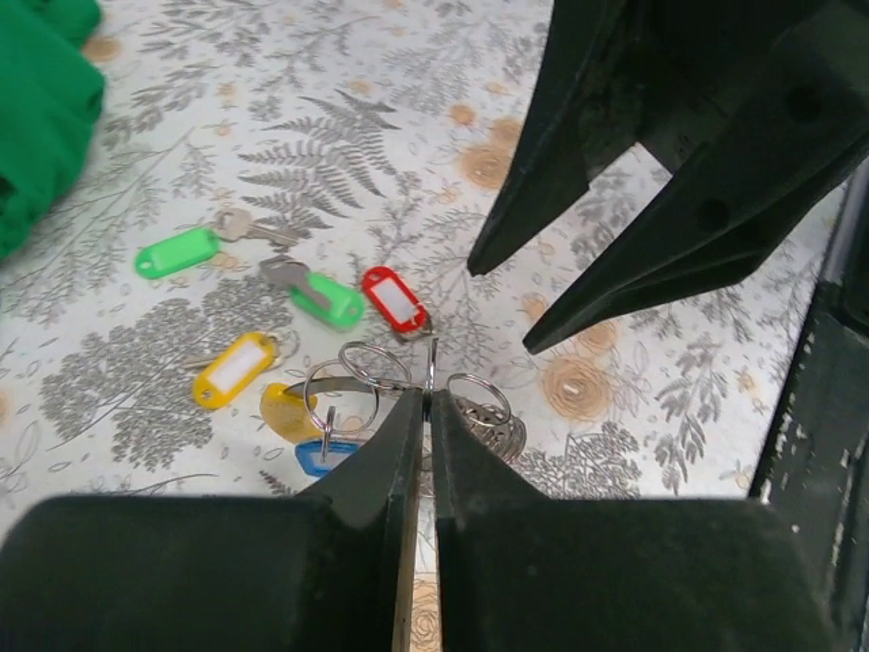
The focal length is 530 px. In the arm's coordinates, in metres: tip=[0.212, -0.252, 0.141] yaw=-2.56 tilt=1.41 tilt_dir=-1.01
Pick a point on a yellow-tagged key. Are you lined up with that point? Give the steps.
Yellow-tagged key: pixel (251, 353)
Going straight down, the gripper lands at: (394, 502)
Offset right in the image: about -0.078 m
Offset up in the image: about 0.072 m
Image right, in the arm's axes = (cos(yaw), sin(yaw)) = (cos(-2.56), sin(-2.56)) = (-0.836, -0.549)
Image up, in the arm's axes = (-sin(yaw), cos(yaw)) = (0.549, -0.836)
Move = offset right * image right + offset up * image up = -0.078 * (-0.836, -0.549) + 0.072 * (0.549, -0.836) = (0.105, -0.017) m
Goal = tip + move = (0.212, -0.252) + (0.105, -0.017) = (0.317, -0.269) m
Length of the move = sqrt(0.105^2 + (-0.017)^2) = 0.106 m
Lined up (within 0.02 m)? 0.106 >= 0.02, so no
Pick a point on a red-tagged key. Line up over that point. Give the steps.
Red-tagged key: pixel (384, 288)
Going straight down, the gripper lands at: (394, 502)
Offset right in the image: about -0.010 m
Offset up in the image: about 0.121 m
Image right, in the arm's axes = (cos(yaw), sin(yaw)) = (cos(-2.56), sin(-2.56)) = (-0.836, -0.549)
Image up, in the arm's axes = (-sin(yaw), cos(yaw)) = (0.549, -0.836)
Move = offset right * image right + offset up * image up = -0.010 * (-0.836, -0.549) + 0.121 * (0.549, -0.836) = (0.075, -0.096) m
Goal = tip + move = (0.212, -0.252) + (0.075, -0.096) = (0.287, -0.348) m
Length of the move = sqrt(0.075^2 + (-0.096)^2) = 0.122 m
Lined up already (within 0.02 m)? 0.122 >= 0.02, so no
